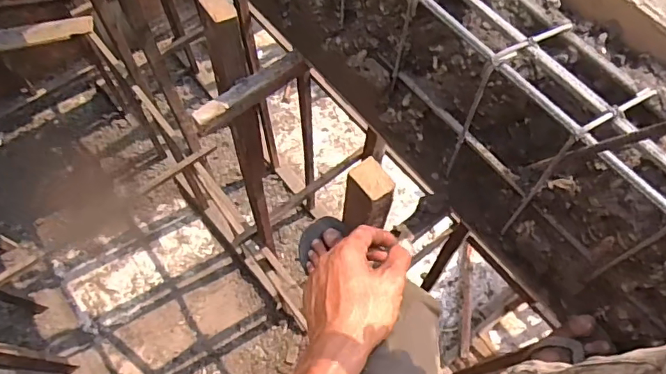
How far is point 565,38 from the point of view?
28.25 inches

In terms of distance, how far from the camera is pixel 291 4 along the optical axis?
1031mm

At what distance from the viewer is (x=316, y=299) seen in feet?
1.489

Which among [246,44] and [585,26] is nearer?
[585,26]

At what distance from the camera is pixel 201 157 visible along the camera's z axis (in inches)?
89.32

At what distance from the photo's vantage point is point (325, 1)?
938mm

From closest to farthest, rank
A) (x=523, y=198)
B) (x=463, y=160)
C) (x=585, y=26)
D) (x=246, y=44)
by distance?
(x=585, y=26) < (x=523, y=198) < (x=463, y=160) < (x=246, y=44)

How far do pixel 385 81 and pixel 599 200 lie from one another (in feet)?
1.312

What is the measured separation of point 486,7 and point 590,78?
0.178 m

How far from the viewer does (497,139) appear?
2.839 feet

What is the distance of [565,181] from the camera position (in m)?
0.753

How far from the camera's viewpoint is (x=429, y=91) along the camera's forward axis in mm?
870

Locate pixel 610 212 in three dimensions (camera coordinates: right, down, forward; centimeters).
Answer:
(38.0, 3.5, 69.1)

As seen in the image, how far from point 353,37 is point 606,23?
1.358 ft

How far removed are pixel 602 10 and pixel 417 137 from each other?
374 millimetres

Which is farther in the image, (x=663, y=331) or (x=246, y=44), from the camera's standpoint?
(x=246, y=44)

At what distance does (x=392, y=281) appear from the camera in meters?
0.445

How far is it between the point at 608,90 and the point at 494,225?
317 millimetres

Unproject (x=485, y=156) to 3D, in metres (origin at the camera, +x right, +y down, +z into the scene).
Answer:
(0.252, -0.051, 0.834)

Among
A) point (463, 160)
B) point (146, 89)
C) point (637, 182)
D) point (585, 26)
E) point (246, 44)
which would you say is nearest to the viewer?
point (637, 182)

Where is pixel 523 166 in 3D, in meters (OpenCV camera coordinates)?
(0.309, -0.033, 0.818)

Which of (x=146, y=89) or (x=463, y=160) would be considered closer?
(x=463, y=160)

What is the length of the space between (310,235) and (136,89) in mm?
1794
